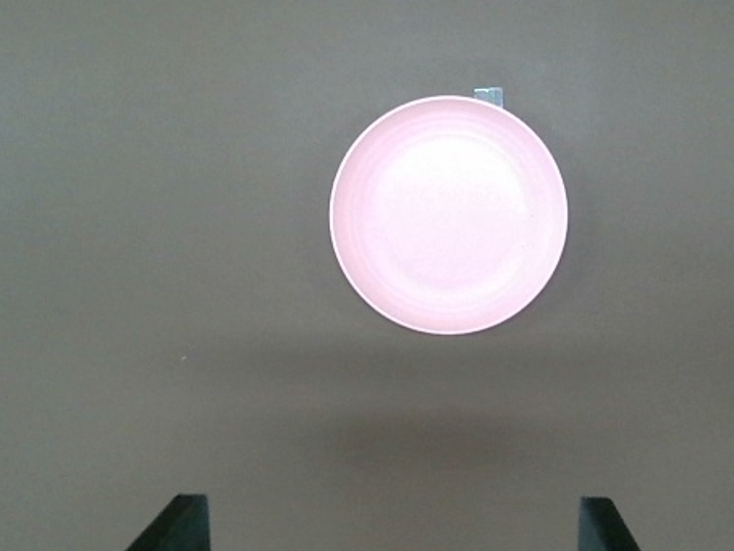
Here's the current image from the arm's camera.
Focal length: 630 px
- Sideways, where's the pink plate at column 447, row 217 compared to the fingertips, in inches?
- 0.8 inches to the right.
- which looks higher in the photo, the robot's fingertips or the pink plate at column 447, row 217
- The pink plate at column 447, row 217.
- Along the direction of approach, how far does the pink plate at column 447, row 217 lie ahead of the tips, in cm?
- 38.2 centimeters.
